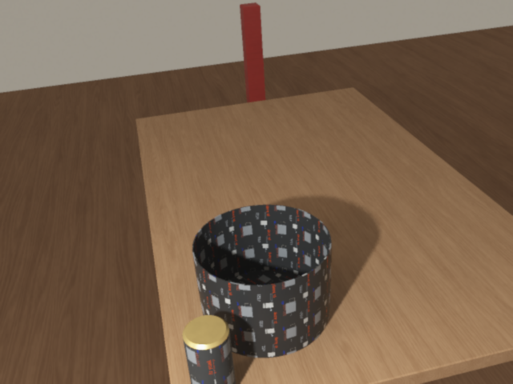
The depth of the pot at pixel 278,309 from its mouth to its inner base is 14.7 cm.
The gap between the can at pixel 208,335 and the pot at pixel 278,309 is 4.0 cm.
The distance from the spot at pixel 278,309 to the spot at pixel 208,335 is 12.2 cm.
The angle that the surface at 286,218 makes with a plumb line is 0 degrees.
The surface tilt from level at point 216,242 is 90 degrees.
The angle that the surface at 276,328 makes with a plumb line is 1 degree.
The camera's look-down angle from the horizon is 30 degrees.
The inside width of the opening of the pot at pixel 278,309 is 22.4 cm.
